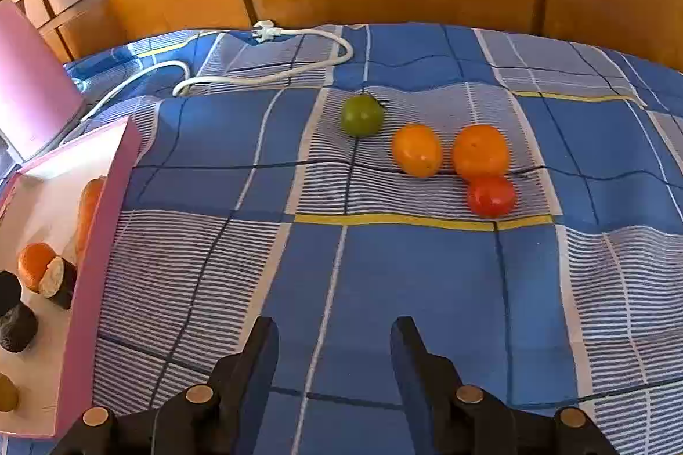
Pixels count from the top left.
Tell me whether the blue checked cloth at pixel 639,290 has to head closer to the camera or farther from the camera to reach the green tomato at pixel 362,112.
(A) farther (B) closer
(A)
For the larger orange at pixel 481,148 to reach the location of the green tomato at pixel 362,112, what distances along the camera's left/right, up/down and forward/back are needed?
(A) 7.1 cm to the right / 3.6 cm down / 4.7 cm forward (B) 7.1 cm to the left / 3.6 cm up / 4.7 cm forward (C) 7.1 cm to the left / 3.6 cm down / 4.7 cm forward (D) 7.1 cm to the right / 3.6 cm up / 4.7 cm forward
(B)
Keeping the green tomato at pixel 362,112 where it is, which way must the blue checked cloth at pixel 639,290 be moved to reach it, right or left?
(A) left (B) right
(A)
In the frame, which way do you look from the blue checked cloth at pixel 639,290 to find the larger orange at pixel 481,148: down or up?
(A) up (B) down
(A)
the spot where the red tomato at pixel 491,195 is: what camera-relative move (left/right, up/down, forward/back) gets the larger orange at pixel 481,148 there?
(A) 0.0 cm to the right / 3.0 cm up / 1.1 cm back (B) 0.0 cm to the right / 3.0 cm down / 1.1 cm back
(B)
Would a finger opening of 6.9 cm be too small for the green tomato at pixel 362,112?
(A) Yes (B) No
(B)
